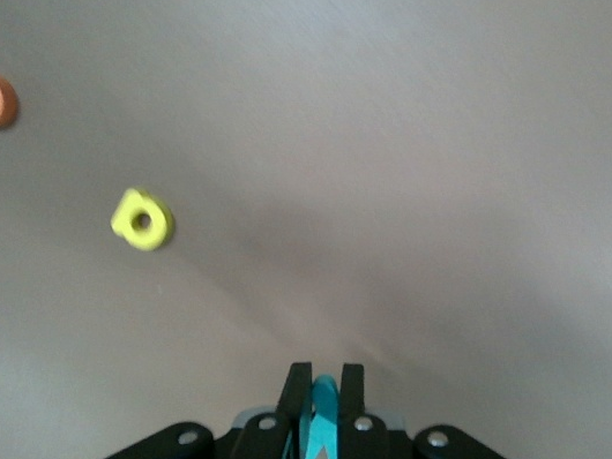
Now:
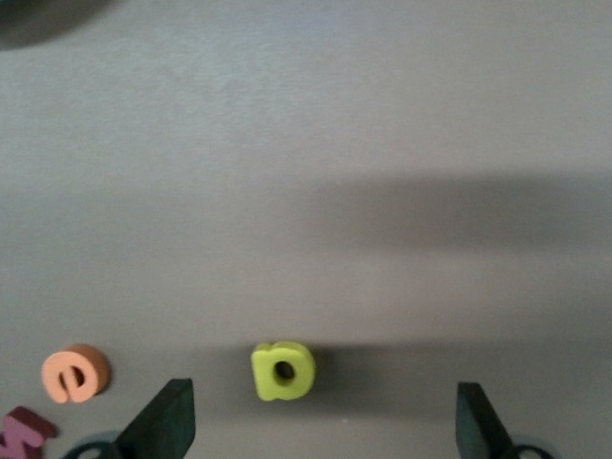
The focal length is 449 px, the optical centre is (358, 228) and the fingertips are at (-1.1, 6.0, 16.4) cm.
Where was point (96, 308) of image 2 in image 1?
[39, 64]
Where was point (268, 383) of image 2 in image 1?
[124, 220]
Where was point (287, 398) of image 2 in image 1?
[132, 242]
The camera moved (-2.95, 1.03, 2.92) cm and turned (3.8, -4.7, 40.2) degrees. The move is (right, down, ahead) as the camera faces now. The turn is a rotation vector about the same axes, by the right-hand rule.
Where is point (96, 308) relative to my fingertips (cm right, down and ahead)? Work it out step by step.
In image 1: (39, 64)
Lens distortion: small
Corrected for the turn = (39, 64) rotated by (-3.8, 4.7, -40.2) degrees = (72, 318)
Disparity in x = 72 - 96 = -24 px
Pixels from centre = 72 - 358 = -286 px
Depth = (focal length × move right - pixels from centre × move ahead) / disparity = (449 × (-2.95) - (-286) × 2.92) / (-24) = (-1324.55 - (-835.12)) / (-24) = -489.43 / (-24) = 20.4 cm
Right of the camera = (x - centre x) × depth / focal length = (96 - 358) × 20.4 / 449 = -11.9 cm
Down from the camera = (y - centre y) × depth / focal length = (308 - 228) × 20.4 / 449 = 3.6 cm
Offset = (right, down, depth) - fingertips = (-11.9, 3.6, 20.4) - (-1.1, 6.0, 16.4) = (-10.8, -2.4, 4.0) cm
Between the fingers? no
